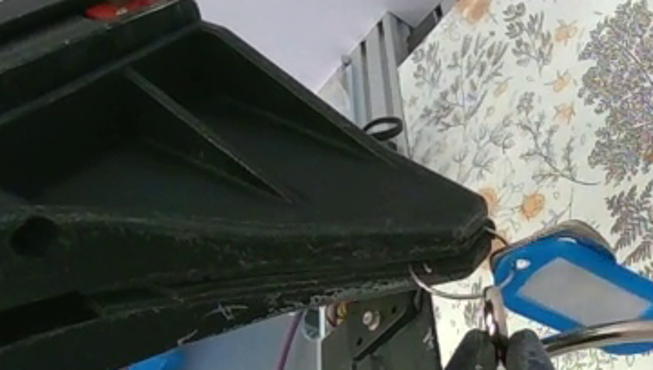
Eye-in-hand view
distant one of the surface at (470, 153), the surface at (78, 311): the surface at (470, 153)
point-to-point distance the surface at (601, 113)–the surface at (78, 311): 38.0 cm
the surface at (156, 144) z-depth: 17.8 cm
camera-to-surface at (601, 113) distance: 46.6 cm
camera depth of the surface at (129, 75): 17.4 cm
3D dist the surface at (156, 144) to the surface at (430, 269): 6.4 cm
extra depth of the surface at (64, 13) over the surface at (430, 269): 2.5 cm
